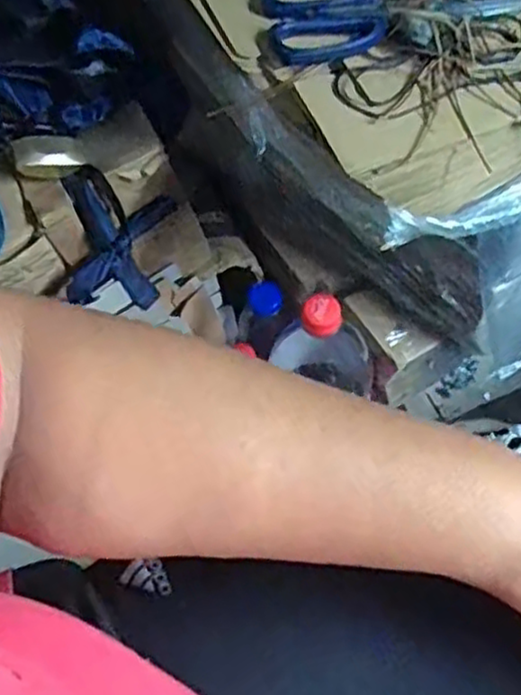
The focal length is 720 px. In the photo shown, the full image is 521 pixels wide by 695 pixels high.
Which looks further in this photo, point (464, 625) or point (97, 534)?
point (464, 625)

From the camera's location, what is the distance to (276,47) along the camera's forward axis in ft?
1.467

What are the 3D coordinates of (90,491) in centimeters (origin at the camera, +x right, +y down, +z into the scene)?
(-5.6, 4.7, 24.5)

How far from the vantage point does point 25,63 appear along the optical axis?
19.42 inches

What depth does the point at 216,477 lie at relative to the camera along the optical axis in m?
0.246

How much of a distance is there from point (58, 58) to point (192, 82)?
10.4 cm

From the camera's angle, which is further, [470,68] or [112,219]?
[112,219]

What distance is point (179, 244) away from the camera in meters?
0.635

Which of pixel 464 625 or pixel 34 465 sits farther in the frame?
pixel 464 625

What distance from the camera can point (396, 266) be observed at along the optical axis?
622mm

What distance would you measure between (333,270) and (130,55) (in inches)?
9.90

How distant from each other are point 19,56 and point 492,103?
318 mm

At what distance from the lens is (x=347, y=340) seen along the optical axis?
2.115ft

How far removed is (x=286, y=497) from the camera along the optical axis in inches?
9.92

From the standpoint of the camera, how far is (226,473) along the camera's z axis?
0.246 meters

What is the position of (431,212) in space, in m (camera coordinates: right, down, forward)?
(0.106, -0.084, 0.435)

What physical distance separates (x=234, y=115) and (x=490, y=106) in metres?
0.163

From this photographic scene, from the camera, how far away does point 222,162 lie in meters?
0.619

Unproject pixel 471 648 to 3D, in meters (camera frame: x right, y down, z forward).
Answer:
(0.096, 0.135, 0.330)

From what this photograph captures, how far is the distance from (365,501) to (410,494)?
0.016 metres

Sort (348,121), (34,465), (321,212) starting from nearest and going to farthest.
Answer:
(34,465) → (348,121) → (321,212)

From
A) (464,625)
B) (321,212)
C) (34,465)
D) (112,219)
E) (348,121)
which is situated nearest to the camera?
(34,465)

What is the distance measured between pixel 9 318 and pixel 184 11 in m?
0.345
